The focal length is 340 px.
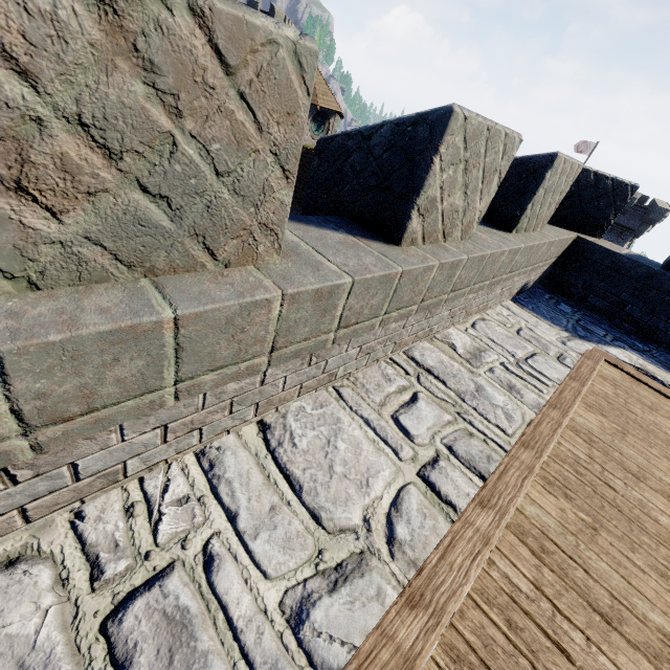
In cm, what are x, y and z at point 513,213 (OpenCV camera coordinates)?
(230, -157, 431)

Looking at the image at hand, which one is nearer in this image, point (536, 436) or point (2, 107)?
point (2, 107)

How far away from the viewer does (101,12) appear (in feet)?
3.00

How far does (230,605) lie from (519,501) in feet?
6.33

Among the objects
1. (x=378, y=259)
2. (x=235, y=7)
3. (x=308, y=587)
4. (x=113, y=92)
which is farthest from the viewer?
(x=378, y=259)

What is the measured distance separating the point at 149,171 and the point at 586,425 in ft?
13.1

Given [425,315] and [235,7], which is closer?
[235,7]

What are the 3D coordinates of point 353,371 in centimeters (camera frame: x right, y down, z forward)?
(16, 31, 285)

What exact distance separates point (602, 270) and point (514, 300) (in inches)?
75.4

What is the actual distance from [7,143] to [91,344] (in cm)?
62

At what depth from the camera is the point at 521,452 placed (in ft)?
8.70

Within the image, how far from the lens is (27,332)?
105 centimetres

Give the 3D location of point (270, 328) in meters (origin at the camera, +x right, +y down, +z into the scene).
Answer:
(-0.34, -0.04, 1.76)

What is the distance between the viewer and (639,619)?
1902 mm

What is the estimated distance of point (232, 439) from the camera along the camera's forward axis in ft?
6.89

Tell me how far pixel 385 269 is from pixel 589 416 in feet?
9.21

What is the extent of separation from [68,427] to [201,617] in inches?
37.7

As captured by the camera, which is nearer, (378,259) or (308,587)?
(308,587)

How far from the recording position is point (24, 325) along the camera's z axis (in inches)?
42.0

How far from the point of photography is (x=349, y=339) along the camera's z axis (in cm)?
245

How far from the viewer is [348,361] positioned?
267 cm

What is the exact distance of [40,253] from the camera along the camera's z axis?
1.14 metres

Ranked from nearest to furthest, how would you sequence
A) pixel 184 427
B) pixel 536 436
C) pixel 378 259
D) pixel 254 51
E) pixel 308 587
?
pixel 254 51 < pixel 308 587 < pixel 184 427 < pixel 378 259 < pixel 536 436
